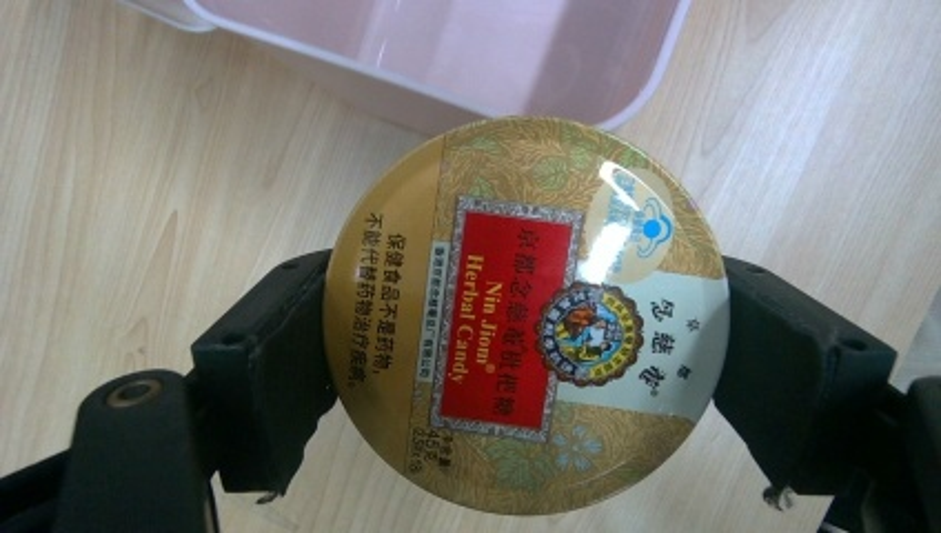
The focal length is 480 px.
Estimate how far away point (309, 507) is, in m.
0.30
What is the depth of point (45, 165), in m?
0.31
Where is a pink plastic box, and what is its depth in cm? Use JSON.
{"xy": [440, 63], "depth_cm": 26.0}
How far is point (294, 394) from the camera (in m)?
0.08
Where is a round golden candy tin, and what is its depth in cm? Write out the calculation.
Location: (527, 303)
Edges: (327, 316), (726, 316)
Apparent size = 726 − 327 = 399 px
Actual size ≈ 6.9 cm
Depth = focal length × actual size / apparent size = 480 × 6.9 / 399 = 8.3 cm
